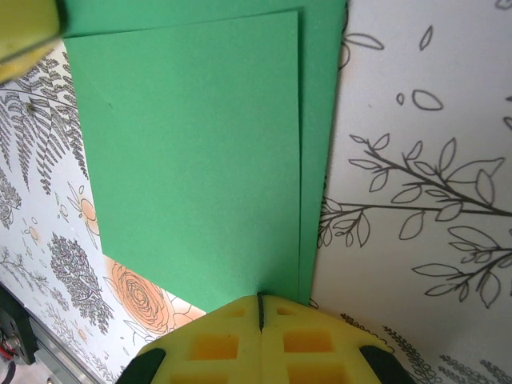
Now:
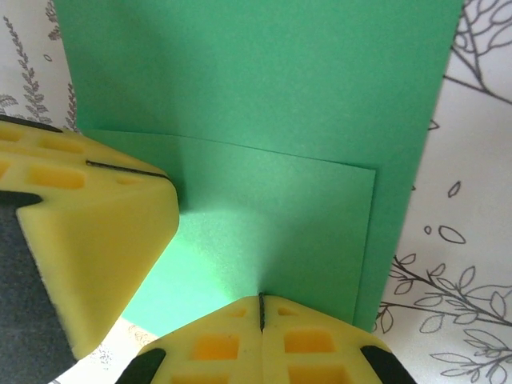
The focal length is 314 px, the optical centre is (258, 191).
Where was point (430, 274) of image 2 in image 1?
[407, 158]
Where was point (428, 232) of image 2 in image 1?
[401, 102]
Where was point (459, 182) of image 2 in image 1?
[430, 28]
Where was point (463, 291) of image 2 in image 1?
[444, 175]
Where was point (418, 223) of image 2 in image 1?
[388, 93]
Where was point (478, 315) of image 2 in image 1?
[462, 206]
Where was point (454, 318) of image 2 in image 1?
[436, 215]
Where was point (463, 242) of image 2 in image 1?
[440, 107]
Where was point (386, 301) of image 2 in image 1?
[361, 203]
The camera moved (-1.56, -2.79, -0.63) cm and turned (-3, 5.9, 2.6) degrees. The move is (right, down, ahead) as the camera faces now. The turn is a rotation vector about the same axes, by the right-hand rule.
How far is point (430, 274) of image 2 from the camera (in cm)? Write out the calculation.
In image 1: (407, 158)
Lens distortion: small
With the camera's turn undone = (407, 158) rotated by (3, -5.9, -2.6) degrees = (368, 137)
Disparity in y = 137 − 274 = -137 px
Pixels from centre = 137 − 191 = -54 px
Depth = (focal length × move down − pixels from centre × move ahead) / disparity = (314 × (-2.79) − (-54) × (-0.63)) / (-137) = (-876.06 − 34.02) / (-137) = -910.08 / (-137) = 6.6 cm
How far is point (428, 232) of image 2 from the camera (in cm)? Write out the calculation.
In image 1: (401, 102)
Lens distortion: small
With the camera's turn undone = (401, 102) rotated by (3, -5.9, -2.6) degrees = (361, 82)
Disparity in y = 82 − 232 = -150 px
Pixels from centre = 82 − 191 = -109 px
Depth = (focal length × move down − pixels from centre × move ahead) / disparity = (314 × (-2.79) − (-109) × (-0.63)) / (-150) = (-876.06 − 68.67) / (-150) = -944.73 / (-150) = 6.3 cm
